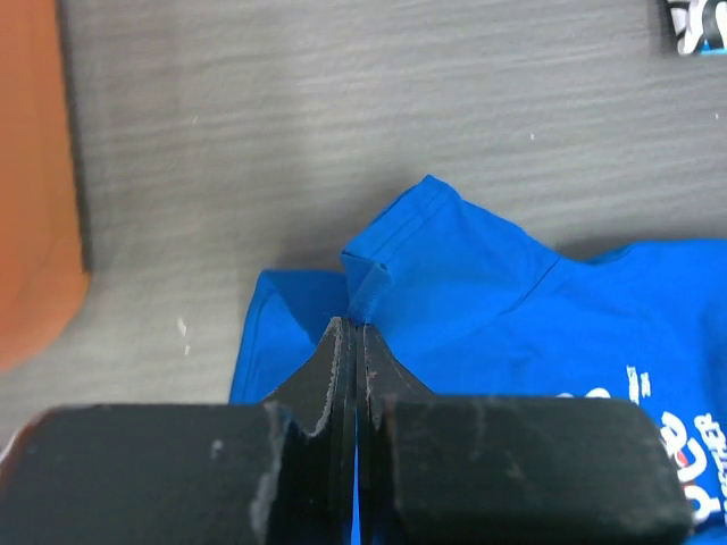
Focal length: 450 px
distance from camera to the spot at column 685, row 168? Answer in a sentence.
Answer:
In this image, the depth of the spot at column 685, row 168 is roughly 34.9 centimetres.
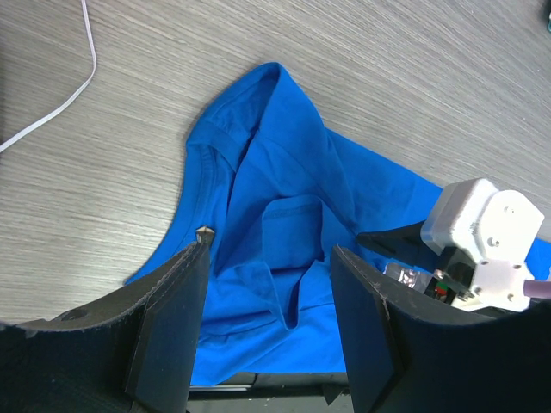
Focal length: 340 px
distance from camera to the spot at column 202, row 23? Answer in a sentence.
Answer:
In this image, the depth of the spot at column 202, row 23 is roughly 26.1 centimetres.
